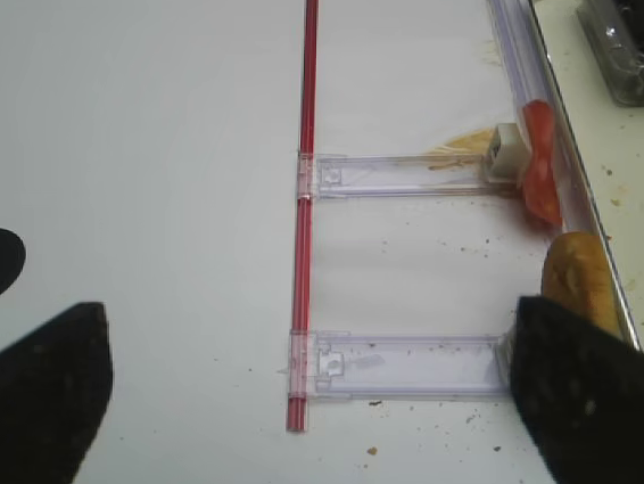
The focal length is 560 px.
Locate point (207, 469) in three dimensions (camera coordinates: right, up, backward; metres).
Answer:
(-0.058, -0.115, -0.290)

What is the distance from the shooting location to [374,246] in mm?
348

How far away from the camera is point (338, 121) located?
396 millimetres

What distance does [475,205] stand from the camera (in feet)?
1.180

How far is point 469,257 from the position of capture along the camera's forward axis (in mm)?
343

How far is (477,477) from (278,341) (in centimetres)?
12.2

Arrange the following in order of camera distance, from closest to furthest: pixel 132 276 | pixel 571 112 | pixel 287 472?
1. pixel 287 472
2. pixel 132 276
3. pixel 571 112

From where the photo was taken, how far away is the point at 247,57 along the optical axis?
428mm

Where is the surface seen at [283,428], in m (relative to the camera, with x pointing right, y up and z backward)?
(-0.020, -0.097, -0.298)

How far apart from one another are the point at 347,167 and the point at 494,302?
5.00 inches

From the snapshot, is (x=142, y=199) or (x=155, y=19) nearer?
(x=142, y=199)

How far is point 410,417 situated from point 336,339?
0.183 feet

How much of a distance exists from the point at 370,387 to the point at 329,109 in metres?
0.200

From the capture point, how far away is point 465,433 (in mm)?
296

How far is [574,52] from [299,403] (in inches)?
12.89

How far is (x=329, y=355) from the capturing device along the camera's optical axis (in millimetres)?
314

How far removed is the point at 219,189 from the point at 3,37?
0.807 ft

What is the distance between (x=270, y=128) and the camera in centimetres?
39.4

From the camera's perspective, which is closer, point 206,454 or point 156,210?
point 206,454

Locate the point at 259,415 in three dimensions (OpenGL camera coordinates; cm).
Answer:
(-3.3, -9.1, -30.1)

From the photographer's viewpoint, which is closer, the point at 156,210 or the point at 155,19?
the point at 156,210

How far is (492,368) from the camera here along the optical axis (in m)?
0.310

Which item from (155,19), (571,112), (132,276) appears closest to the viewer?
(132,276)
